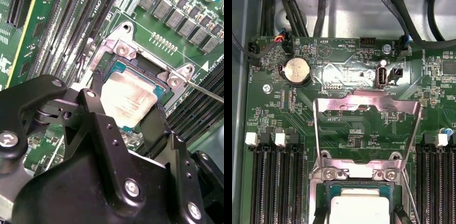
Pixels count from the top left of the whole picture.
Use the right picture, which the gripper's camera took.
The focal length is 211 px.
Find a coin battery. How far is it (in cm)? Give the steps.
Location: (297, 71)
Opposite edges: (288, 60), (305, 85)
Span in the image = √((305 − 288)² + (85 − 60)²) = 30 px
Physical span ≈ 2.3 cm
Distance from the camera = focal length × physical span / span in the image = 211 × 2.3 / 30 = 16.2 cm
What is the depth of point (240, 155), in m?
0.158
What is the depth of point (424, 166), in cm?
16.1
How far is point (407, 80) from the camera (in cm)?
16.9
